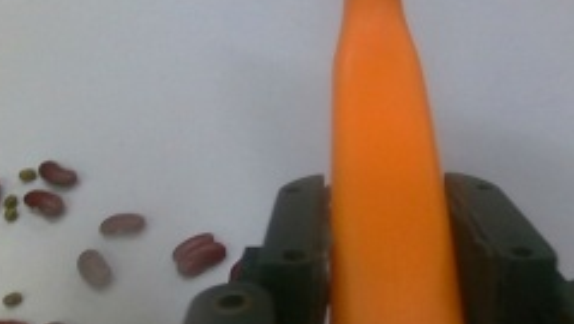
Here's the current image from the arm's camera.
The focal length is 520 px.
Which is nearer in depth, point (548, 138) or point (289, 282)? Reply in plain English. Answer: The nearer one is point (289, 282).
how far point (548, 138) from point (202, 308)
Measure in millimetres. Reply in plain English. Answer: Somewhere around 165 mm.
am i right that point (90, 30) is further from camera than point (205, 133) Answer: yes
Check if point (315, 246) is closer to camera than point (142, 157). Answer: yes
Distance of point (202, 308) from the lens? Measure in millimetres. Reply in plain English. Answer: 68 mm.
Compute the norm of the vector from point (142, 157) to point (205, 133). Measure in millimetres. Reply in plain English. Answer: Straight line: 25 mm.
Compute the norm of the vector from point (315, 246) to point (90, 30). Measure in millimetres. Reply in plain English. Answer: The distance is about 225 mm.
